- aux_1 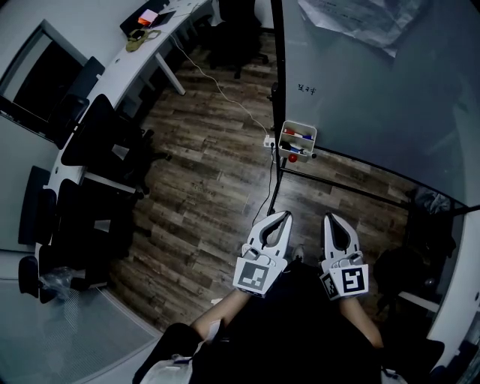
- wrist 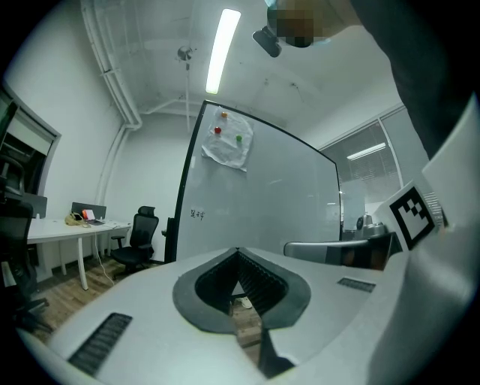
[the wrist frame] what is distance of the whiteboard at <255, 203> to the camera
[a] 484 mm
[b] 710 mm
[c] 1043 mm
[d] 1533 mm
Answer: a
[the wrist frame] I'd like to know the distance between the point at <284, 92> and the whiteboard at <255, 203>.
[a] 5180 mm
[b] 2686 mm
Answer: b
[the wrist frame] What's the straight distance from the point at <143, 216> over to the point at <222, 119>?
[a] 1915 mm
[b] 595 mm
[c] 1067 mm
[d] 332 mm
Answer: a
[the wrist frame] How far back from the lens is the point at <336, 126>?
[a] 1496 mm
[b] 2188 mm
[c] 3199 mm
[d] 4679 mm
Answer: a
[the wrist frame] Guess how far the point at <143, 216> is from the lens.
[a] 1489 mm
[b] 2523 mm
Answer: a
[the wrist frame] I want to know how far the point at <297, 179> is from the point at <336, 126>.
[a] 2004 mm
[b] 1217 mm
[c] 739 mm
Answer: a
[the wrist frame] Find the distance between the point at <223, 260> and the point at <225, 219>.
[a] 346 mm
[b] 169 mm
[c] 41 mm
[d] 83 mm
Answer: a
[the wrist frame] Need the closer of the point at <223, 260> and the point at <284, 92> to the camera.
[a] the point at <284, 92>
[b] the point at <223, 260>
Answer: b
